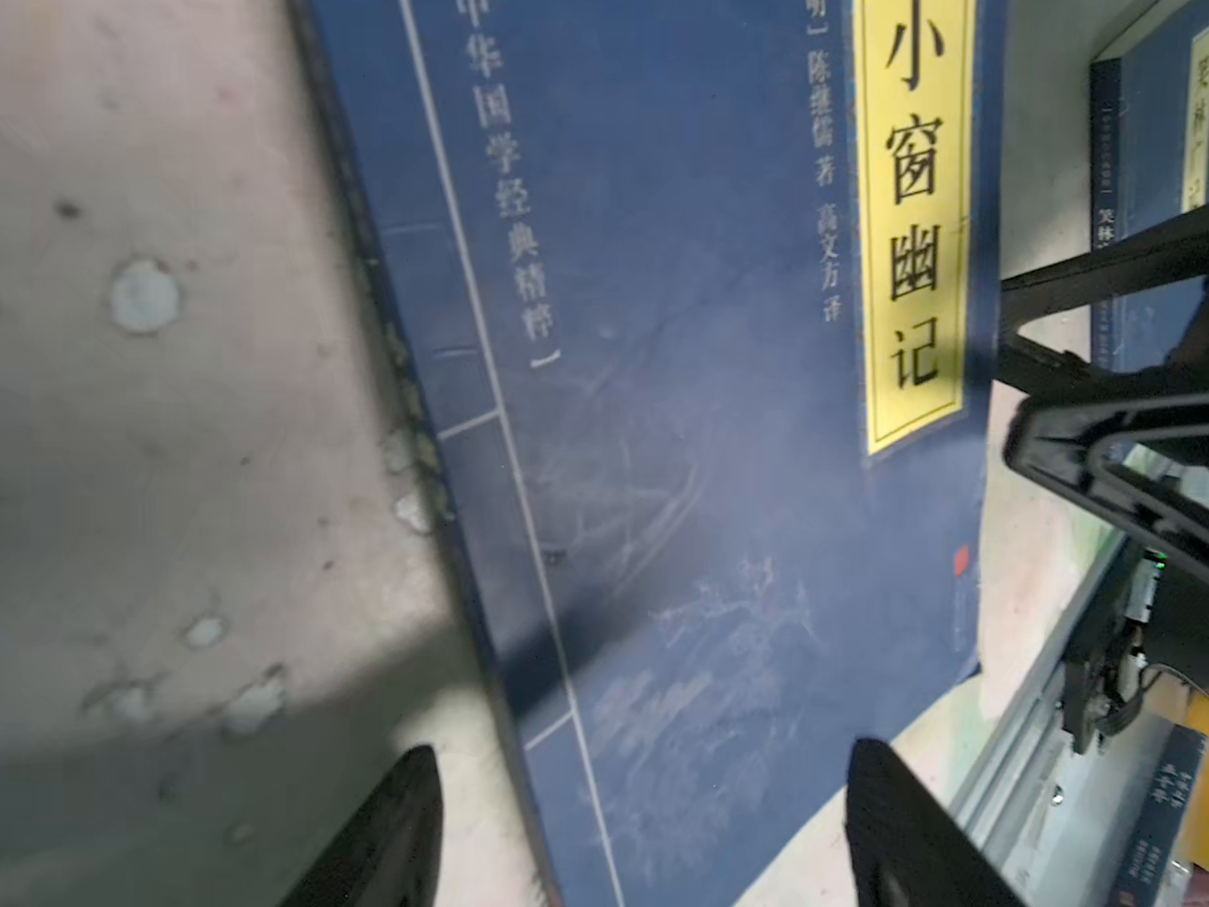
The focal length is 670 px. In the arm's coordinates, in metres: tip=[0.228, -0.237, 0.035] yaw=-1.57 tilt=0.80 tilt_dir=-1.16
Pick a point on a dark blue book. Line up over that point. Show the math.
Dark blue book: at (1161, 66)
Spot straight below the gripper: (559, 713)
Error right in the image ≈ 0.296 m
Error up in the image ≈ 0.139 m
Image right, in the arm's axes = (cos(yaw), sin(yaw)) = (cos(-1.57), sin(-1.57)) = (0.001, -1.000)
Image up, in the arm's axes = (-sin(yaw), cos(yaw)) = (1.000, 0.001)
Move = error right × image right + error up × image up = 0.296 × (0.001, -1.000) + 0.139 × (1.000, 0.001) = (0.139, -0.296) m
Goal = tip + move = (0.228, -0.237) + (0.139, -0.296) = (0.367, -0.533) m
Length of the move = √(0.139² + (-0.296)²) = 0.327 m
Lined up before the move (within 0.02 m)? 0.327 ≥ 0.02, so no
